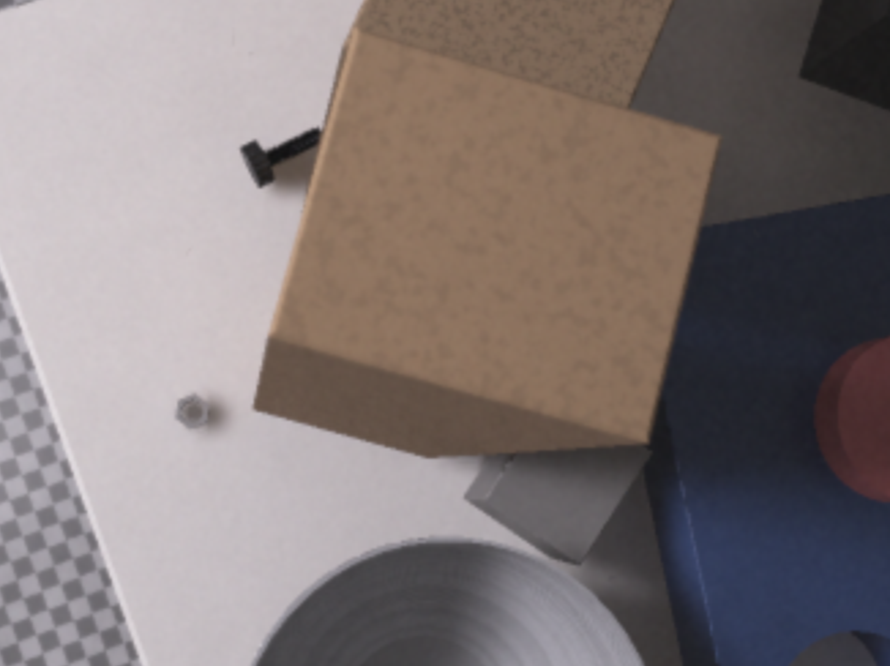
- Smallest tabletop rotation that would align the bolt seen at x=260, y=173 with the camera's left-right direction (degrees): 27
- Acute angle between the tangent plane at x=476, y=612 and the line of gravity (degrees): 49
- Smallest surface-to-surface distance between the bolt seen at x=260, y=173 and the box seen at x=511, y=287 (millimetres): 26
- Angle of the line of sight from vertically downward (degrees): 11
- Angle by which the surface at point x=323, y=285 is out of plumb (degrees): 90
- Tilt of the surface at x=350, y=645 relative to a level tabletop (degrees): 38
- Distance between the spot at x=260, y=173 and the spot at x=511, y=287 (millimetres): 219
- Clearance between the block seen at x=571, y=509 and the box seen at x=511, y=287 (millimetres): 16
